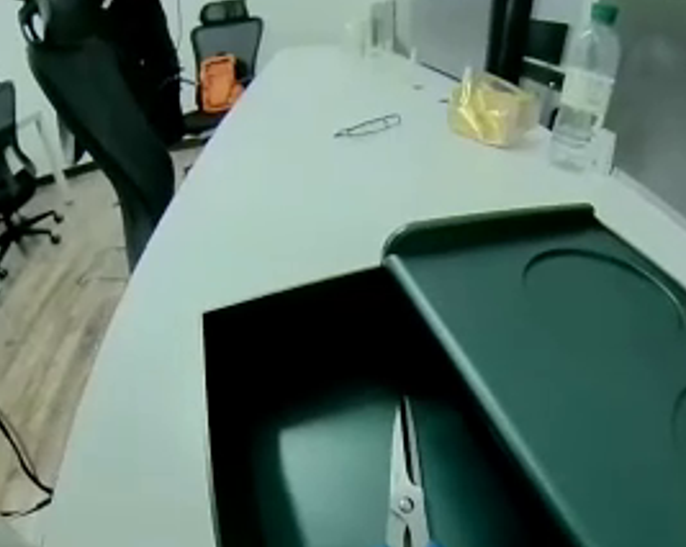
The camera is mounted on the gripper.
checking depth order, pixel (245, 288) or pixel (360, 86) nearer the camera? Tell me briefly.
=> The nearer one is pixel (245, 288).
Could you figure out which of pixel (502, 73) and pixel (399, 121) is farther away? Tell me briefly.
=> Pixel (502, 73) sits farther back.
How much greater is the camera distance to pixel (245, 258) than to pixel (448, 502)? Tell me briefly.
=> Around 20.7 cm, I think.
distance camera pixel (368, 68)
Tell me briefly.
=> Close to 143.3 cm.
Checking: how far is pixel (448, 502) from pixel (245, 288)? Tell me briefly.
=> 22.9 cm or so.
